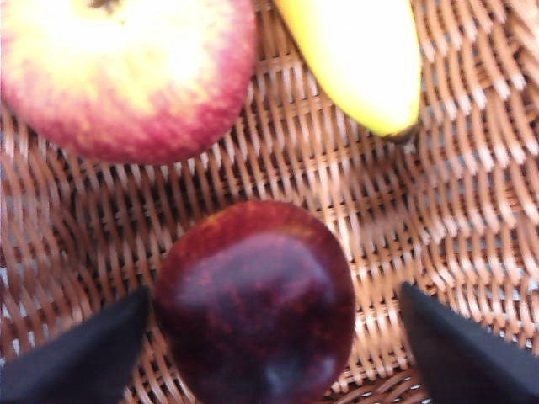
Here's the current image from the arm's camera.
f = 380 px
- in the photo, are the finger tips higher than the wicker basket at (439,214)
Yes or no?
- no
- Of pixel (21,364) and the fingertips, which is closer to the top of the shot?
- the fingertips
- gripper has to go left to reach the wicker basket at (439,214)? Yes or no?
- no
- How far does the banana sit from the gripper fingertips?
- 3.3 in
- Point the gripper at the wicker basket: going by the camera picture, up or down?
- up
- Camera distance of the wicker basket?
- 6.0 in
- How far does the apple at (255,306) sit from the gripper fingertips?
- 1.0 in
